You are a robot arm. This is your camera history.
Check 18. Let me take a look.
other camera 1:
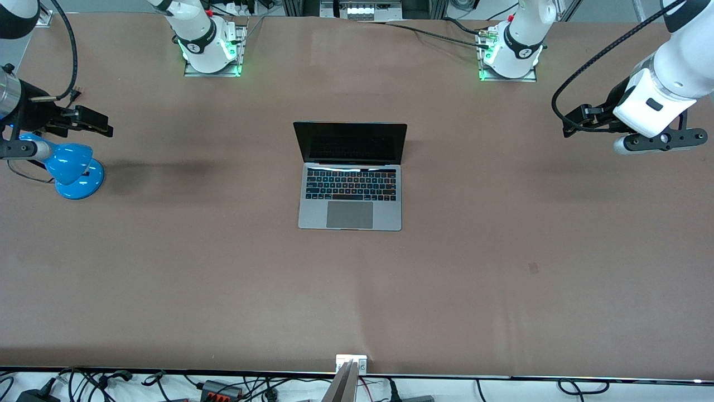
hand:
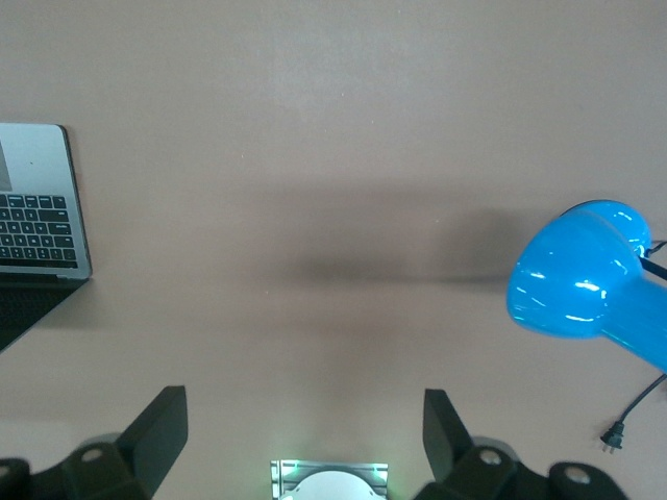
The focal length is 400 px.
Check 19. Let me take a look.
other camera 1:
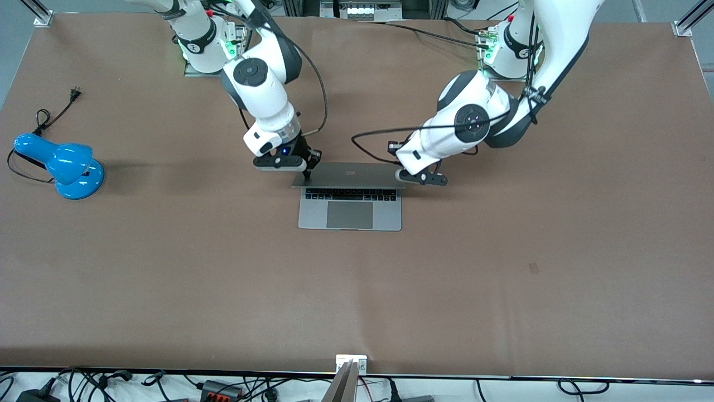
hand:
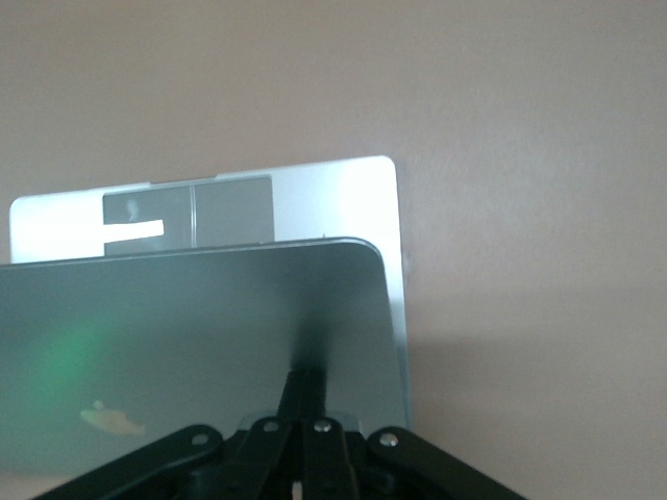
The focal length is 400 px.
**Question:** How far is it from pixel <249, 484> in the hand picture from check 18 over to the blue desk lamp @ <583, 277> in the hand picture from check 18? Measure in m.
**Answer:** Approximately 0.646 m

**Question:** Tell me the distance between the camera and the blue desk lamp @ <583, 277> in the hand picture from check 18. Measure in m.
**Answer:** Approximately 0.302 m

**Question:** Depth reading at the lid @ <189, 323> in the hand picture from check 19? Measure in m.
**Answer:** Approximately 0.145 m

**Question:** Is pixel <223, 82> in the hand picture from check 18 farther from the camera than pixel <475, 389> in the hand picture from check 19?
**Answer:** Yes

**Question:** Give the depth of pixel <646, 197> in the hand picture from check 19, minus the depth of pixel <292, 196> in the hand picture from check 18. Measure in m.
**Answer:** -0.290 m

